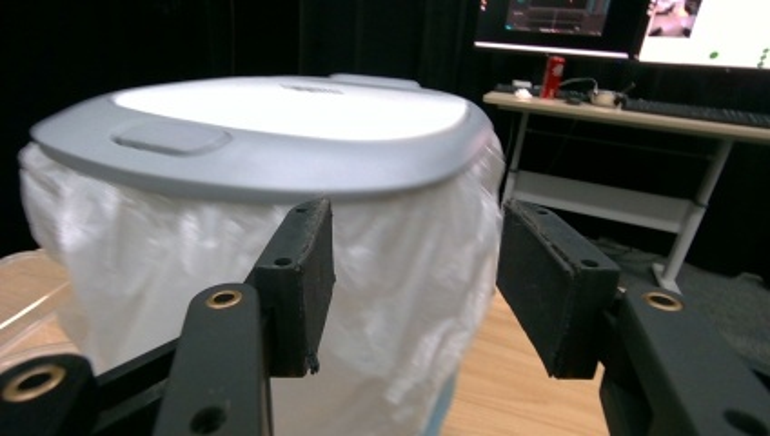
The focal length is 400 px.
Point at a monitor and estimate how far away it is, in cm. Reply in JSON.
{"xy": [578, 28], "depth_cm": 151.7}
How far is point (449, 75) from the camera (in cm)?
200.0
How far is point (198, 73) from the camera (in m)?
1.402
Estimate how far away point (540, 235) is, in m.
0.087
